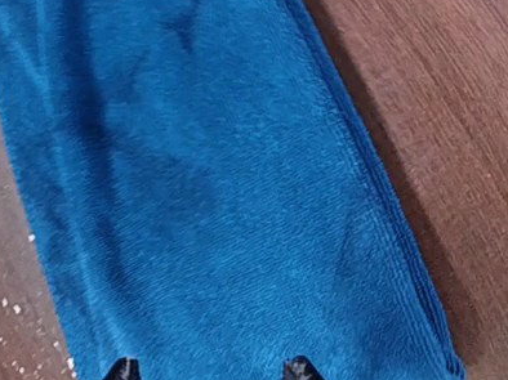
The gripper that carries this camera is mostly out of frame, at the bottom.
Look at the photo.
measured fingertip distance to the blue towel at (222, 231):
0.053 m.
